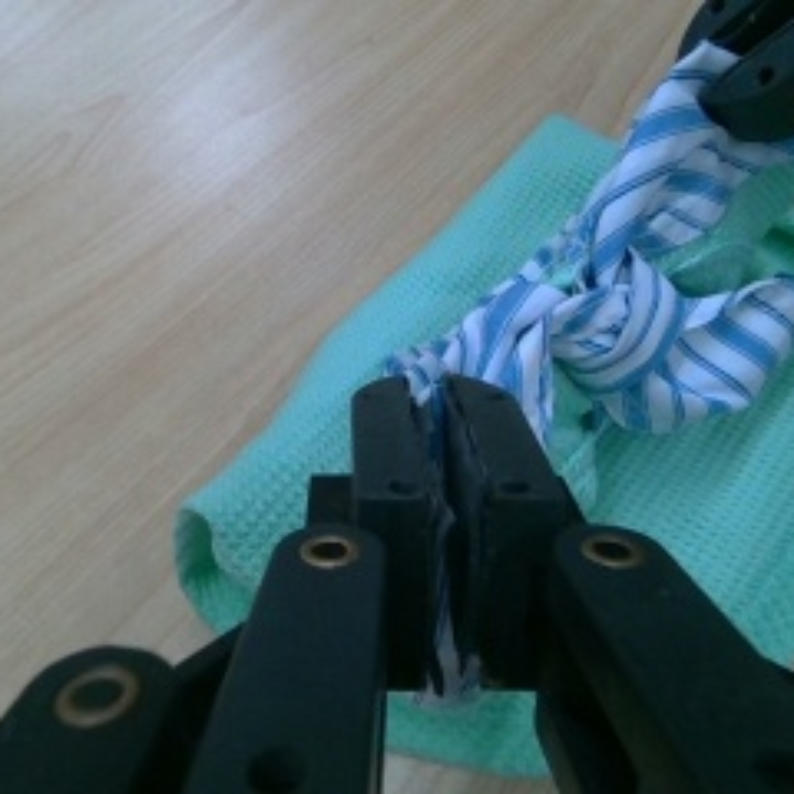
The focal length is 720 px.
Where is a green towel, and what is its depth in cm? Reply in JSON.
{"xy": [755, 487], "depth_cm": 16.0}
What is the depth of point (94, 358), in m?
0.208
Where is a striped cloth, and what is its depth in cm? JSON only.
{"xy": [666, 355], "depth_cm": 12.2}
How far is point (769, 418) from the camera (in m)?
0.167
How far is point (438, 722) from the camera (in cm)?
13.6
